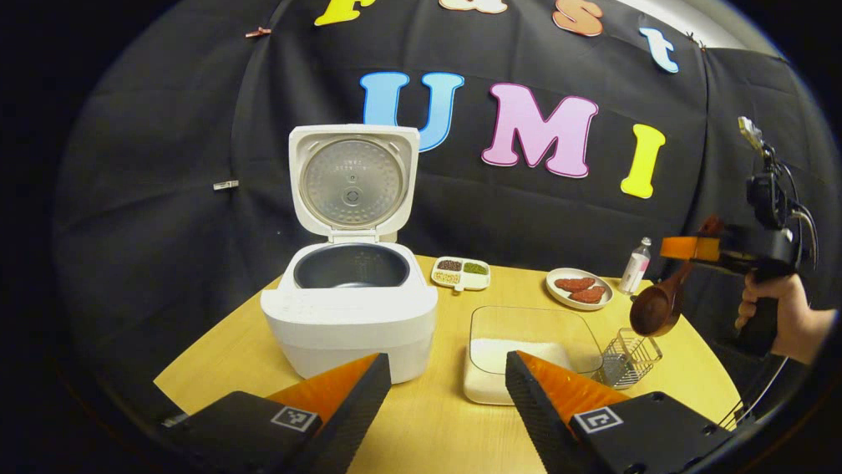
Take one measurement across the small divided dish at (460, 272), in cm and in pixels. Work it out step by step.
Actual span ≈ 16.1 cm
Opposite edges: (431, 271), (490, 279)
Apparent span = √((490 − 431)² + (279 − 271)²) = 60 px
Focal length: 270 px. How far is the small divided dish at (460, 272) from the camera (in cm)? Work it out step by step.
Distance from the camera = focal length × actual span / apparent span = 270 × 16.1 / 60 = 72.5 cm
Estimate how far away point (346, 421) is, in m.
0.075
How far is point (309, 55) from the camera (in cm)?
64.2
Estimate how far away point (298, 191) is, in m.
0.444
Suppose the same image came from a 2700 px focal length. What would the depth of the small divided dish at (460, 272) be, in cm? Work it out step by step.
Distance from the camera = focal length × actual span / apparent span = 2700 × 16.1 / 60 = 724.5 cm
